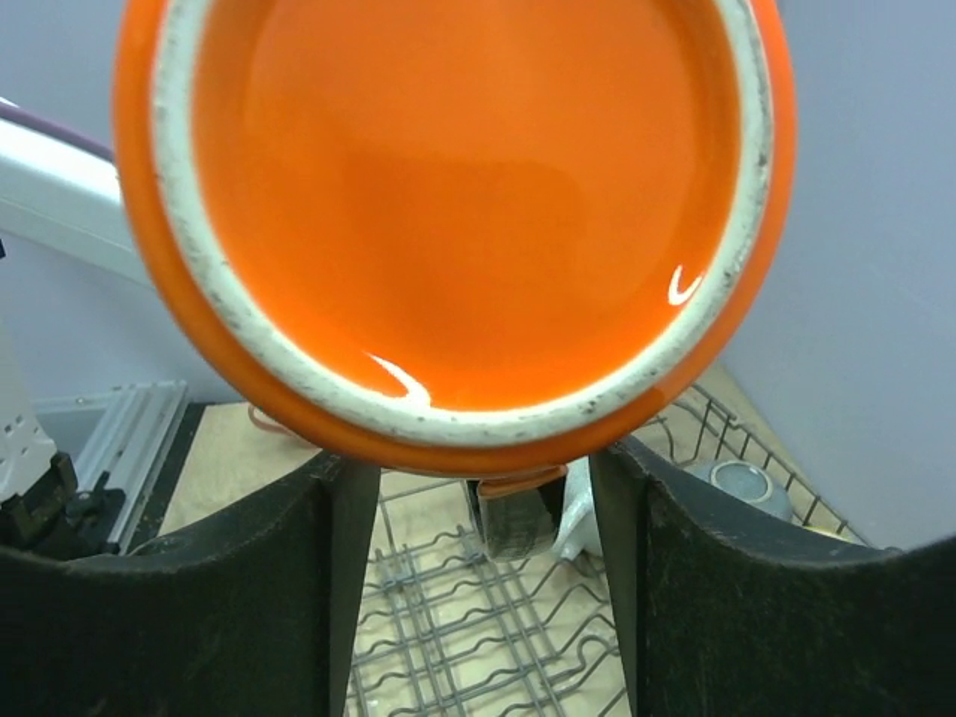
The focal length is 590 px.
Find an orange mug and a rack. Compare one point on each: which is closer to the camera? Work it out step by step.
Orange mug: pixel (459, 232), depth ≈ 6.9 cm
Rack: pixel (466, 634), depth ≈ 50.8 cm
Depths: 6.9 < 50.8
Closer to the camera: orange mug
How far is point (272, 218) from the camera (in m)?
0.07
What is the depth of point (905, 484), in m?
0.52
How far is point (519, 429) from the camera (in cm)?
6.9
